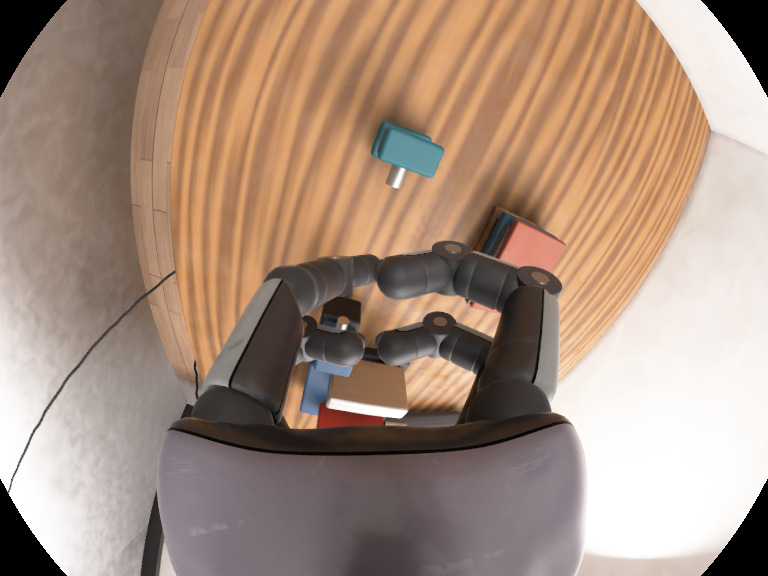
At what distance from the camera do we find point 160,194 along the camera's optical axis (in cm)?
92.0

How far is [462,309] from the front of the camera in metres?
0.441

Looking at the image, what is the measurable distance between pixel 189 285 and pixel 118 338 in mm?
743

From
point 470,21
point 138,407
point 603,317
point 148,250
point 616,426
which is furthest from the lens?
point 616,426

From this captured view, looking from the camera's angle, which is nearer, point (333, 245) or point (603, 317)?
point (333, 245)

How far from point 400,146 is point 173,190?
0.356 metres

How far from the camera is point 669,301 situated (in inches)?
43.65

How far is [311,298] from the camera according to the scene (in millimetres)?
82

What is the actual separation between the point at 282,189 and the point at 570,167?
42.2cm

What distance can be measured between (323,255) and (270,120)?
0.206 m

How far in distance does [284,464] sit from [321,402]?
52.5 centimetres

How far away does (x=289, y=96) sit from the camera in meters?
0.238

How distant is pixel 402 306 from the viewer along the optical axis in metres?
0.431

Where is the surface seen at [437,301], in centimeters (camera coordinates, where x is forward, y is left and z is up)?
(42.8, -9.0, -2.3)

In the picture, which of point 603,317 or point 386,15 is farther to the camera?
point 603,317

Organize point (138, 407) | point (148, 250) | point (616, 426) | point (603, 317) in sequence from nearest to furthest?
point (603, 317) → point (138, 407) → point (148, 250) → point (616, 426)

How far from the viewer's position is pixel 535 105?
0.243m

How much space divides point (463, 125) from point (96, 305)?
1124 millimetres

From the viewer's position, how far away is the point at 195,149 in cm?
25.8

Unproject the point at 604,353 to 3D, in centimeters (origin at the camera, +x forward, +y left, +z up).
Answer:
(165.0, -195.6, -58.1)

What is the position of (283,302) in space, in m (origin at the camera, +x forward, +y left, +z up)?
(0.067, 0.027, -0.004)

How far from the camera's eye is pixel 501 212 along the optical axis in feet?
1.065

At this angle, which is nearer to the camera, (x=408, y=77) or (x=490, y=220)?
(x=408, y=77)
